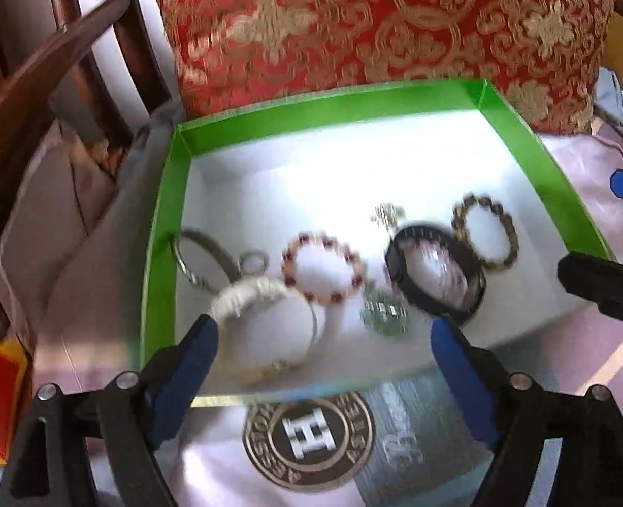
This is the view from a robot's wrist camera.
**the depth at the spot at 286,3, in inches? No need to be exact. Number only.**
6

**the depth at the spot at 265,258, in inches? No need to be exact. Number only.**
9

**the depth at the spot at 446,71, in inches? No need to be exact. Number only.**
8

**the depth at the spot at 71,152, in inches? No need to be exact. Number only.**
6

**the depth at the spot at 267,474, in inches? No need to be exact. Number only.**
6

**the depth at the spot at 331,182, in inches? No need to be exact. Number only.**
10

